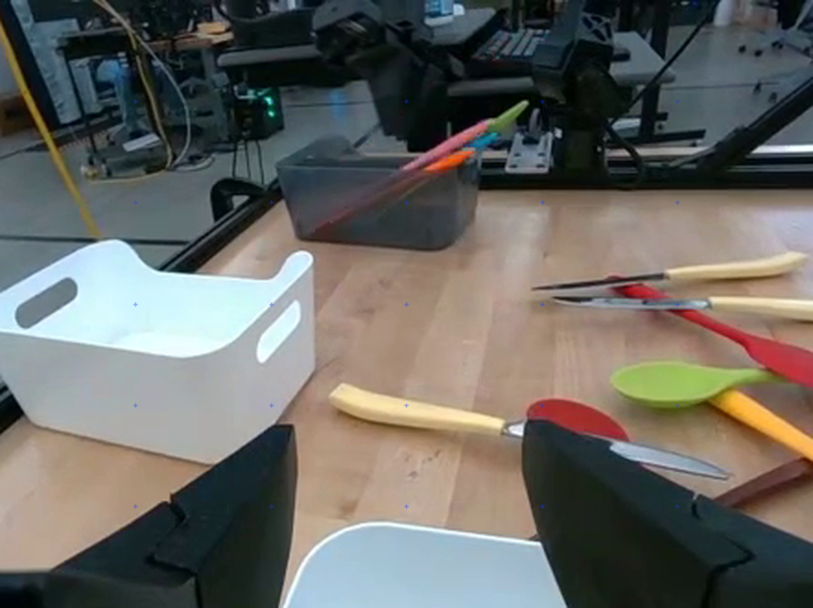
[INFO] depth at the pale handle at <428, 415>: 33.8cm
